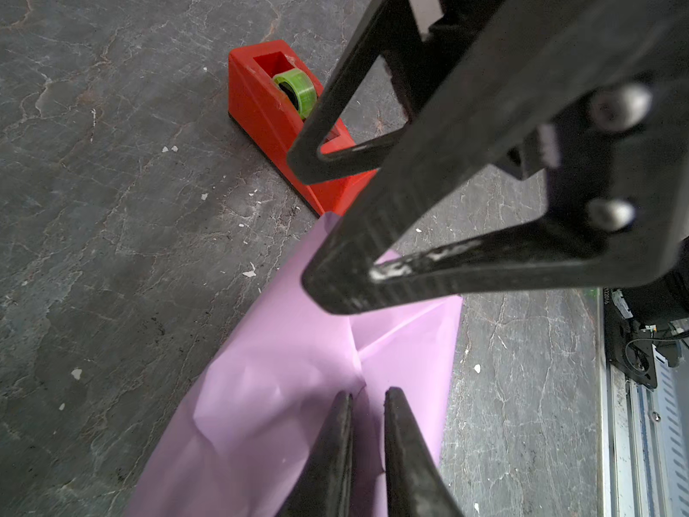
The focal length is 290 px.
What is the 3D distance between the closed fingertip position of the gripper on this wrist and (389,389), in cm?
1.0

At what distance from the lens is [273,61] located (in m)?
0.261

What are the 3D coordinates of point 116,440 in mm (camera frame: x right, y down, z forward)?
(-130, 97, 184)

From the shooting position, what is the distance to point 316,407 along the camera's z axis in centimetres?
9.9

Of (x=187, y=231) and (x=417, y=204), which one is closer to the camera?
(x=417, y=204)

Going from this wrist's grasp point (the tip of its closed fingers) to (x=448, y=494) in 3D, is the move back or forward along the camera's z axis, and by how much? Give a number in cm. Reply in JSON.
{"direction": "back", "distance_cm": 3.4}

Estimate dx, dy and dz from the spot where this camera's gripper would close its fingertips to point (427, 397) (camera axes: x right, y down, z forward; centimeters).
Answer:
(2.5, 0.4, 1.7)

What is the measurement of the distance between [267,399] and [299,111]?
0.709 feet

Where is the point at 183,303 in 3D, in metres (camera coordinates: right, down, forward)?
(-0.115, 0.030, 0.221)

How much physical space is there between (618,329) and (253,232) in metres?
0.450

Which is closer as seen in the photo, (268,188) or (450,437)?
(450,437)

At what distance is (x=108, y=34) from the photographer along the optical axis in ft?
0.959

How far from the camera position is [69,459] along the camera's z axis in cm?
17.6

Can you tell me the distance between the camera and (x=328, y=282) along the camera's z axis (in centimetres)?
6.5

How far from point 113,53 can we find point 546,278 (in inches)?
15.45

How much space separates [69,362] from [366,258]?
22.1 cm

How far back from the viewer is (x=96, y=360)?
7.70 inches

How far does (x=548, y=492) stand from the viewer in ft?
0.810

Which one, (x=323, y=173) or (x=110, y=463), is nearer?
(x=323, y=173)

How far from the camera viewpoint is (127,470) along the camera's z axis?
0.181 metres

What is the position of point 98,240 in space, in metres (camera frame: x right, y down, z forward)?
(-0.173, -0.013, 0.221)

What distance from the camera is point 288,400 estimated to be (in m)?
0.101

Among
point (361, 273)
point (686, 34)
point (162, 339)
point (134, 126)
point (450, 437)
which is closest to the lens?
point (686, 34)

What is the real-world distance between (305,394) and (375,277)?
57 mm

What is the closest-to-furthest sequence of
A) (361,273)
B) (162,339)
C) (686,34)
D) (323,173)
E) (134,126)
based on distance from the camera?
(686,34)
(361,273)
(323,173)
(162,339)
(134,126)

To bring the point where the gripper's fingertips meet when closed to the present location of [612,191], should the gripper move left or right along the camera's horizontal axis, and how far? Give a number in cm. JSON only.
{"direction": "right", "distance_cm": 4.3}

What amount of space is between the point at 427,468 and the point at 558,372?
12.86 inches
